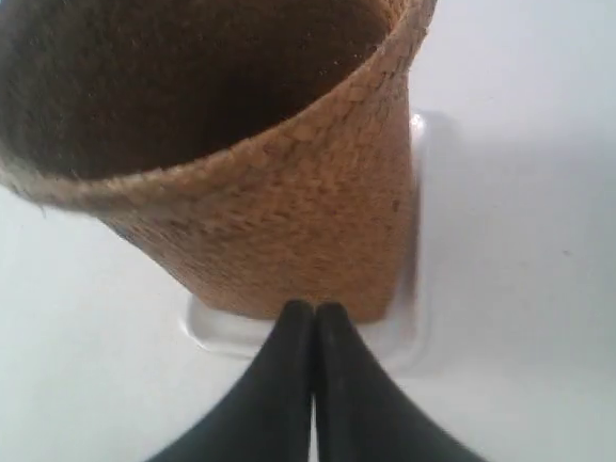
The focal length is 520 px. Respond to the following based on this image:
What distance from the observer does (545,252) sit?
40.9 centimetres

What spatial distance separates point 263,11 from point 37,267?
33.5 centimetres

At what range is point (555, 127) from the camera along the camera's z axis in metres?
0.468

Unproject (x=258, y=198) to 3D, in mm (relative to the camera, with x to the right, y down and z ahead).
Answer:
(-23, -15, 241)

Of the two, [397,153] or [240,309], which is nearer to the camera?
[397,153]

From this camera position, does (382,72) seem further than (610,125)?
No

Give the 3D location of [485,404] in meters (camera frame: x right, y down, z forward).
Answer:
(0.119, 0.117, 0.363)

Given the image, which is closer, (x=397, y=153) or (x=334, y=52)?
(x=397, y=153)

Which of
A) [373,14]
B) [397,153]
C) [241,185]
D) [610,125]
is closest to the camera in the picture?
[241,185]

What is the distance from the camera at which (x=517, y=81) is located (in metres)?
0.508

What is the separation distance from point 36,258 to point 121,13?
0.278m

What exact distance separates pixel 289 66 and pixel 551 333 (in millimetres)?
311

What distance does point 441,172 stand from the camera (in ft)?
1.550

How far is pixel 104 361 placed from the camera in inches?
17.83

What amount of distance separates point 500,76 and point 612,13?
136mm

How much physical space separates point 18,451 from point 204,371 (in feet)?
0.516

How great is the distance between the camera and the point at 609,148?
44.3 cm

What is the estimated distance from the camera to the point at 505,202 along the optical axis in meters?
0.441

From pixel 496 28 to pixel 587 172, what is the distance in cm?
20.7

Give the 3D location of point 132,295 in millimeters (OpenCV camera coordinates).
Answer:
(-159, 58, 484)

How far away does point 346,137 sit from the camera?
243 millimetres

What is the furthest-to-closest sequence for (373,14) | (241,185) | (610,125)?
(610,125), (373,14), (241,185)

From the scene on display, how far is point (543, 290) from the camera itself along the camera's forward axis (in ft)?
1.293
